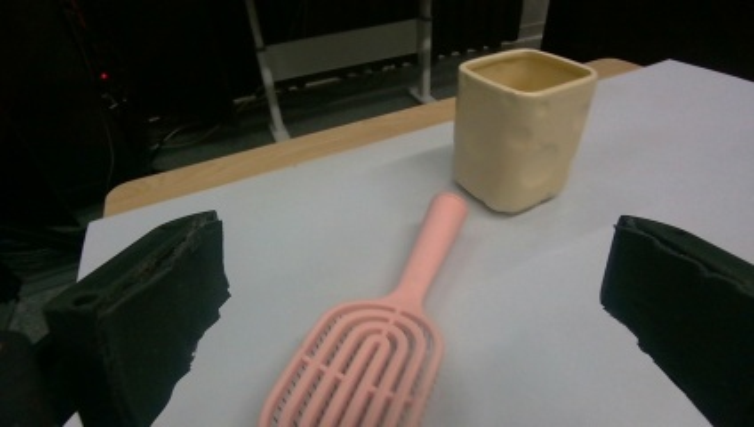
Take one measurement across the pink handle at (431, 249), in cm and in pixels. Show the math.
True span ~ 2.1 cm
Endpoints: (417, 243), (444, 256)
Apparent span = sqrt((444 - 417)**2 + (256 - 243)**2) = 30 px
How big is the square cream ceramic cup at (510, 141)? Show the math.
True span ~ 13.9 cm
Endpoints: (492, 209), (534, 51)
Apparent span = sqrt((534 - 492)**2 + (209 - 51)**2) = 163 px
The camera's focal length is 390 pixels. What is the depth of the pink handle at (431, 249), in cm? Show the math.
Depth = focal length * true span / apparent span = 390 * 2.1 / 30 = 27.3 cm
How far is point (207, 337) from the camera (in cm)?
25.3
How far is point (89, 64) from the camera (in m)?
1.142
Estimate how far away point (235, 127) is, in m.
1.852
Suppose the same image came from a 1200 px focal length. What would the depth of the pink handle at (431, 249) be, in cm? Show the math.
Depth = focal length * true span / apparent span = 1200 * 2.1 / 30 = 84.0 cm
